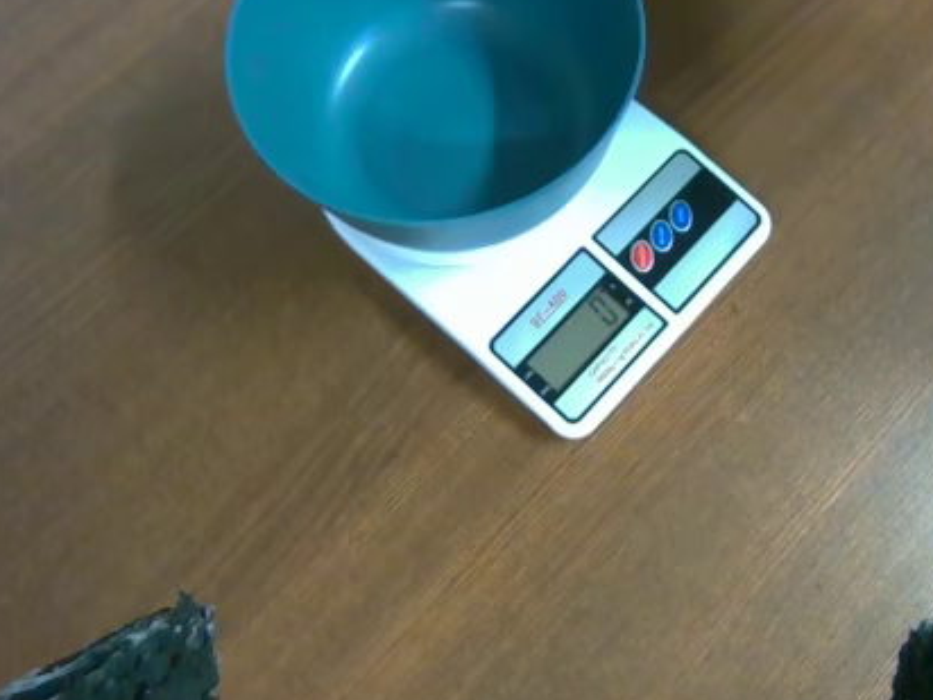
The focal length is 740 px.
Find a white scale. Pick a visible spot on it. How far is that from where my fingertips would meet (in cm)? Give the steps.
Where the fingertips would meet: pixel (559, 655), depth ≈ 9.5 cm
White scale: pixel (569, 302), depth ≈ 35.0 cm
Forward = object depth - fingertip depth = 35.0 - 9.5 = 25.5 cm
Right of the fingertips ≈ 0.2 cm
Down from the fingertips ≈ -7.8 cm
Total distance = √(forward² + right² + down²) = √(25.5² + 0.2² + (-7.8)²) = 26.7 cm
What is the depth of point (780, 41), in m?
0.41
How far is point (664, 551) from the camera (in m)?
0.34
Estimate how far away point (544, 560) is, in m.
0.34
